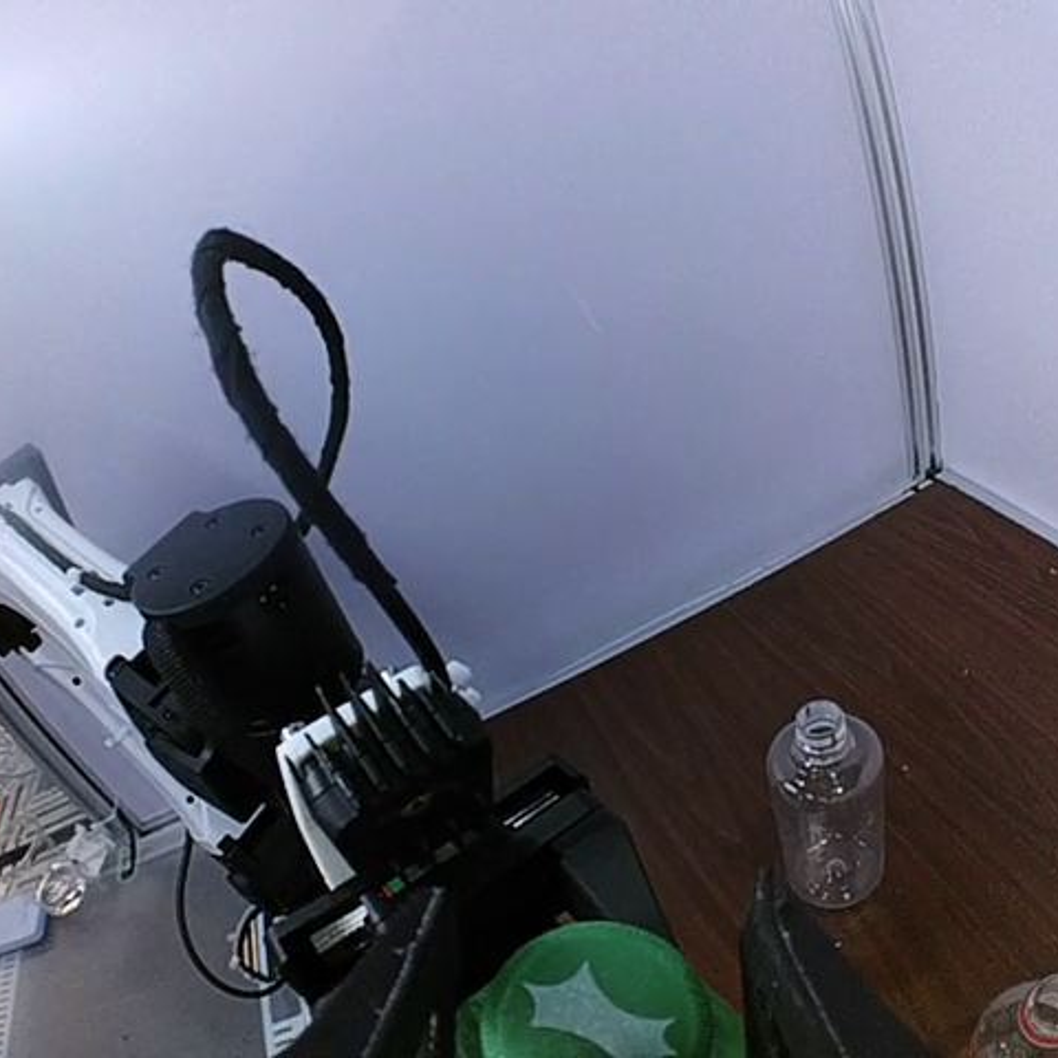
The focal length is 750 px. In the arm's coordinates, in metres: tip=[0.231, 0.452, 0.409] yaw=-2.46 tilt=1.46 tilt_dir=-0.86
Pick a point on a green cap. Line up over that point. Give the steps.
Green cap: at (594, 990)
Spot straight below the gripper: below the image
Error right in the image ≈ 0.000 m
Error up in the image ≈ -0.010 m, after correcting for the viewing angle (in raw pixels, the point is above the landing spot)
Image right, in the arm's axes = (cos(yaw), sin(yaw)) = (cos(-2.46), sin(-2.46)) = (-0.777, -0.630)
Image up, in the arm's axes = (-sin(yaw), cos(yaw)) = (0.630, -0.777)
Move = error right * image right + error up * image up = 0.000 * (-0.777, -0.630) + (-0.010) * (0.630, -0.777) = (-0.006, 0.008) m
New position = tip + move = (0.231, 0.452) + (-0.006, 0.008) = (0.225, 0.460) m
Length of the move = sqrt((-0.006)^2 + 0.008^2) = 0.010 m
Lined up before the move (within 0.02 m)? 0.010 < 0.02, so yes
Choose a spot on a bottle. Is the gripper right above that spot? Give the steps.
Bottle: at (825, 759)
Spot straight below the gripper: below the image
Error right in the image ≈ 0.061 m
Error up in the image ≈ 0.210 m
Image right, in the arm's axes = (cos(yaw), sin(yaw)) = (cos(-2.46), sin(-2.46)) = (-0.777, -0.630)
Image up, in the arm's axes = (-sin(yaw), cos(yaw)) = (0.630, -0.777)
Move = error right * image right + error up * image up = 0.061 * (-0.777, -0.630) + 0.210 * (0.630, -0.777) = (0.085, -0.202) m
New position = tip + move = (0.231, 0.452) + (0.085, -0.202) = (0.316, 0.250) m
Length of the move = sqrt(0.085^2 + (-0.202)^2) = 0.219 m
Lined up (within 0.02 m)? 0.219 >= 0.02, so no
